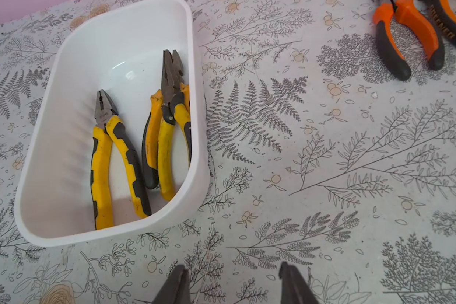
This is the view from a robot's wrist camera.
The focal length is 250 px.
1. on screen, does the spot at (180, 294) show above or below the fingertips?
below
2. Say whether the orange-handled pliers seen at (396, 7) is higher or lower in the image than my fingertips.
higher
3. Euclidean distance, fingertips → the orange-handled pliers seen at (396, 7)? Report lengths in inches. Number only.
11.6
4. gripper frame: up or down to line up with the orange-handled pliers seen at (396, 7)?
up
